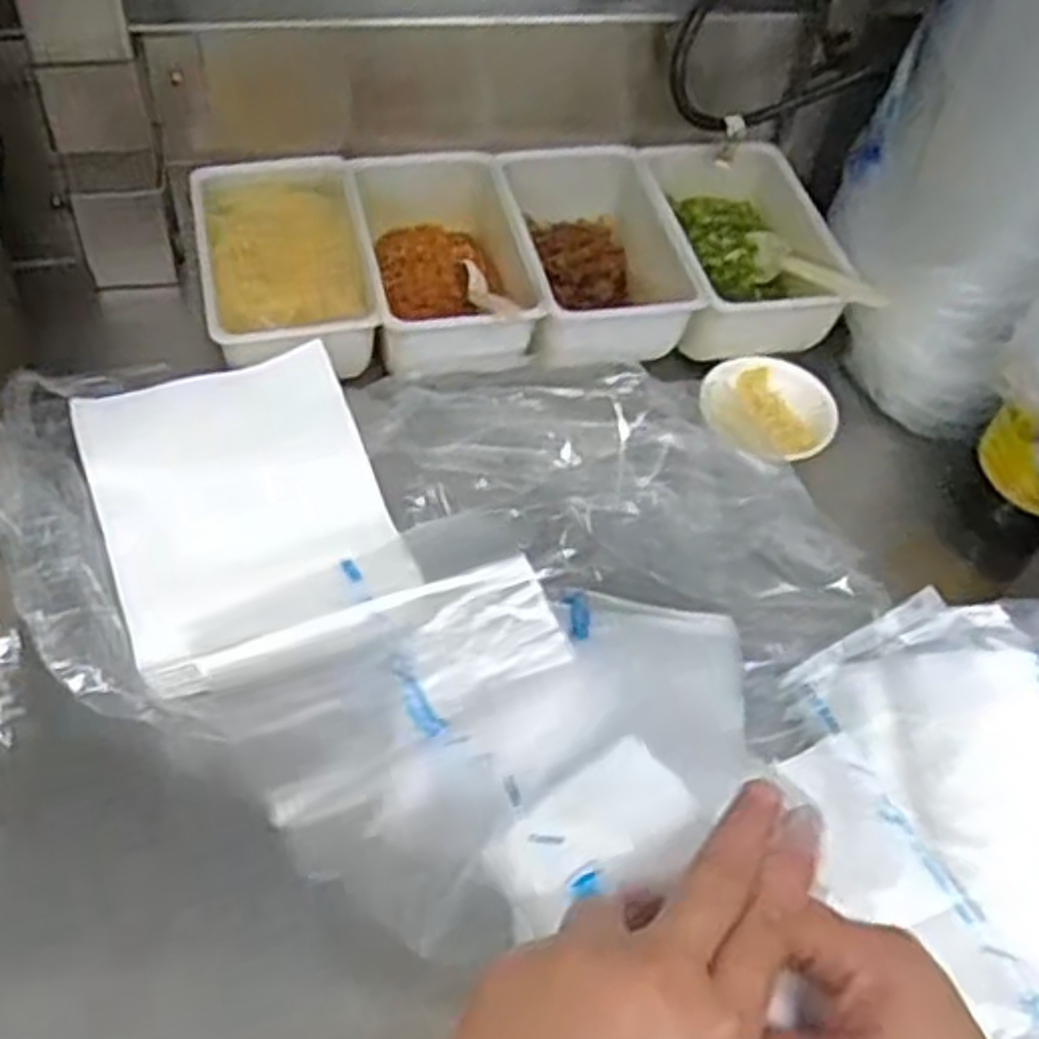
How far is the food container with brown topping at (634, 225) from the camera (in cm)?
64.3
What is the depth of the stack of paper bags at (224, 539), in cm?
52.1
